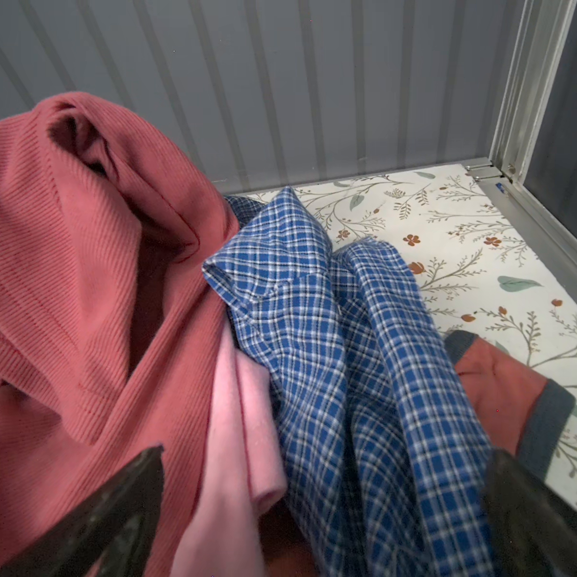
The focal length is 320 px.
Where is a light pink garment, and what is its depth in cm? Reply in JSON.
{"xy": [243, 485], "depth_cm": 10.9}
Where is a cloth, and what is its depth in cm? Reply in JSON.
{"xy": [57, 231], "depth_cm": 14.5}
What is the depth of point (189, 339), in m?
0.15
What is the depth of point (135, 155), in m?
0.15
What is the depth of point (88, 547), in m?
0.06
